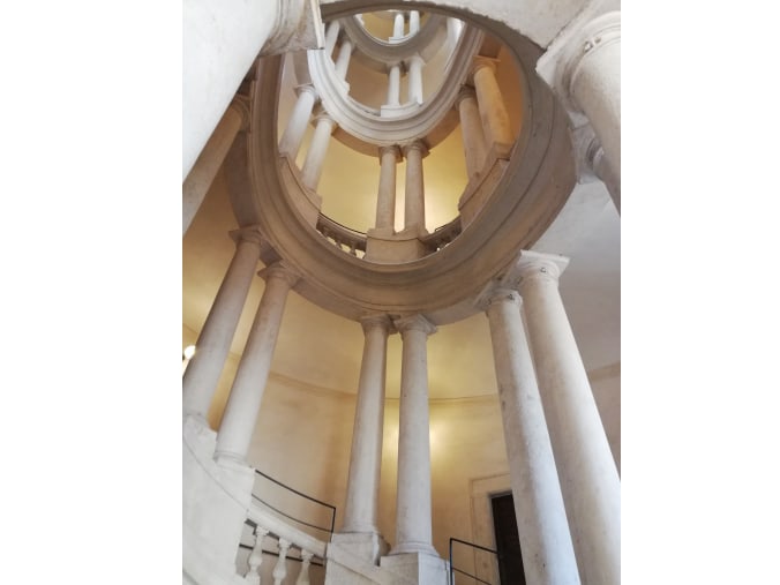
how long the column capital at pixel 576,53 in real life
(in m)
Around 0.53 m.
